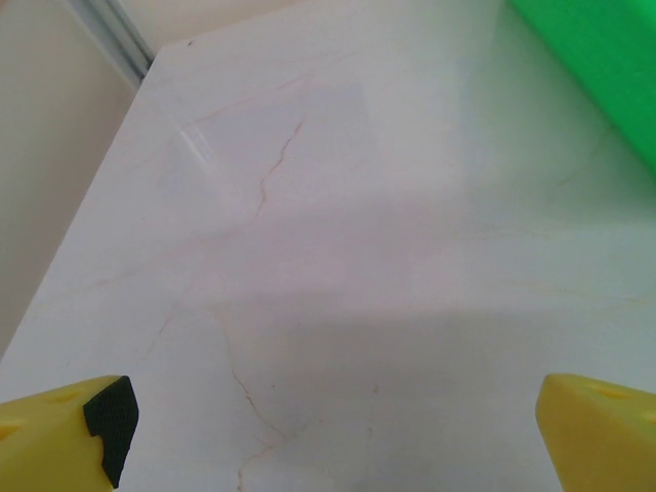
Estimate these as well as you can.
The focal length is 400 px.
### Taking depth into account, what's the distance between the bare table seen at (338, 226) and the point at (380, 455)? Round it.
13 centimeters

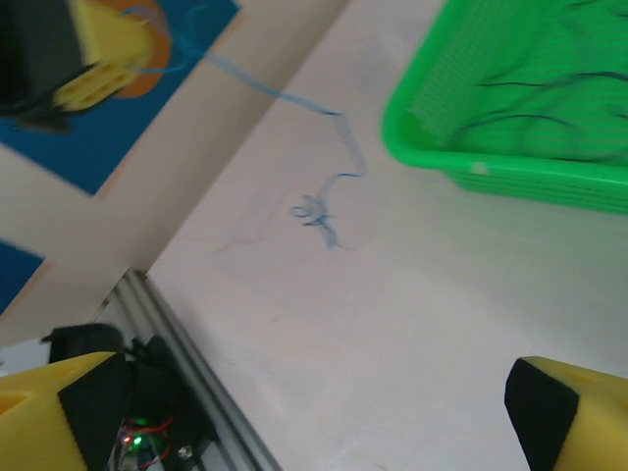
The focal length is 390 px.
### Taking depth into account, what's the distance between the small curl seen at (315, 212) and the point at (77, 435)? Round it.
42 centimeters

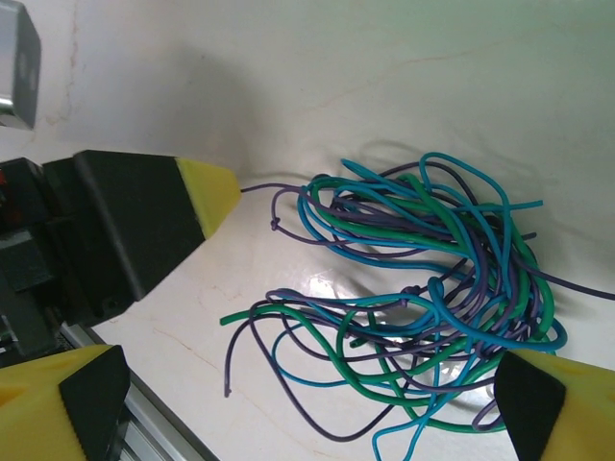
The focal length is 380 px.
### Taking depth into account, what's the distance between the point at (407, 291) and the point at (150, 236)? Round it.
11 centimeters

